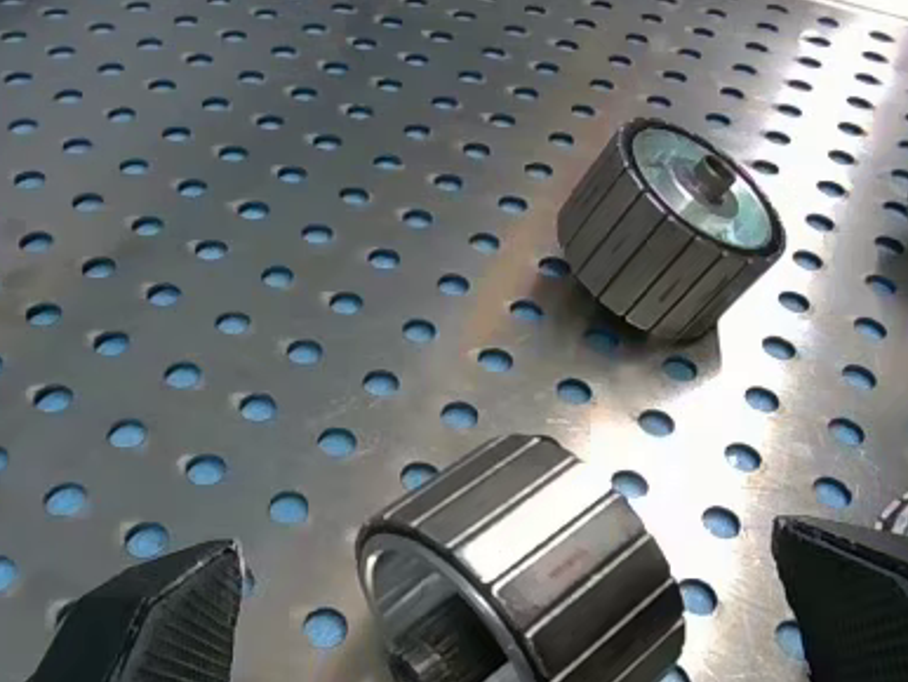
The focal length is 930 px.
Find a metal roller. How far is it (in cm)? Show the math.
Position in the image: (669, 229)
Edges: (595, 162), (736, 297)
Size in the image = sqrt((736 - 595)^2 + (297 - 162)^2) = 195 px
True size: about 3.4 cm
Distance = focal length * true size / size in the image = 930 * 3.4 / 195 = 16.2 cm
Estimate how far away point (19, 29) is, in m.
0.224
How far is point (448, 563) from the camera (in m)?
0.097
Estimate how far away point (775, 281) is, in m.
0.190
